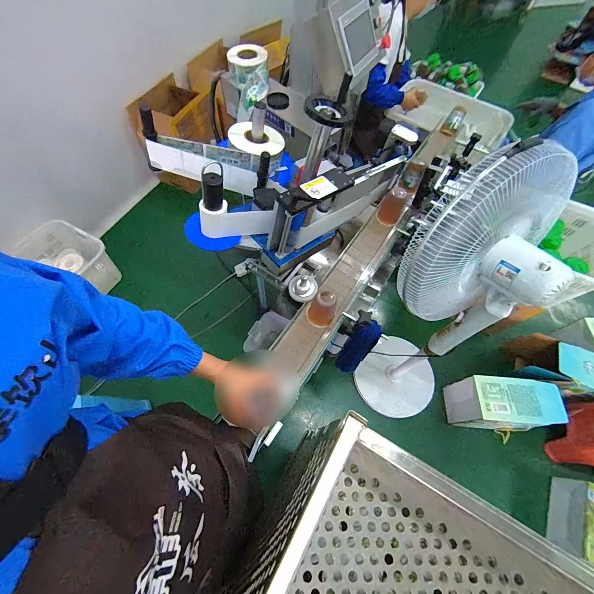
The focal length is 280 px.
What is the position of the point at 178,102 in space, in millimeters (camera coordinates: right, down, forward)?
(-872, -1432, 2047)

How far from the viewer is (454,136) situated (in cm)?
132.4

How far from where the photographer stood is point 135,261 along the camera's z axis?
2.175m

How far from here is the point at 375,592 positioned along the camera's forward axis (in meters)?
0.395

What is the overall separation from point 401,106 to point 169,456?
1779mm

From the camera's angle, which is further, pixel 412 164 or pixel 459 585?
pixel 412 164

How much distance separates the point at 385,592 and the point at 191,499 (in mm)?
298

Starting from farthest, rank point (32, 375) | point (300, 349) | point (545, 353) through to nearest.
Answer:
point (545, 353) > point (300, 349) > point (32, 375)

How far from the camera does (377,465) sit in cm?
45.2

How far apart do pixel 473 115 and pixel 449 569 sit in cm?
192.6

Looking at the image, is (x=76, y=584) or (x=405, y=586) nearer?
(x=76, y=584)

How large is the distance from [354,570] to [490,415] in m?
1.172

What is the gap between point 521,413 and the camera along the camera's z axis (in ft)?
4.124

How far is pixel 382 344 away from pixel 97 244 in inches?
70.13

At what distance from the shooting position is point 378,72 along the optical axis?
1.339 m

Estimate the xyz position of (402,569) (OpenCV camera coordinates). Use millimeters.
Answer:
(148, 384, 404)

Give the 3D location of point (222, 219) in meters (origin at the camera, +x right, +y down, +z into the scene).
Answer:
(-0.205, -0.211, 0.764)

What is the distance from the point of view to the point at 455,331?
965 millimetres

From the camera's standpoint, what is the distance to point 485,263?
2.275 feet

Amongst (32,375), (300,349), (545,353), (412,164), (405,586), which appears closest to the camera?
(32,375)

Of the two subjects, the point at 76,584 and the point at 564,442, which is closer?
the point at 76,584

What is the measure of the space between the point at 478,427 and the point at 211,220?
1.640 metres

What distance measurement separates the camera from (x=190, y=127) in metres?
1.781
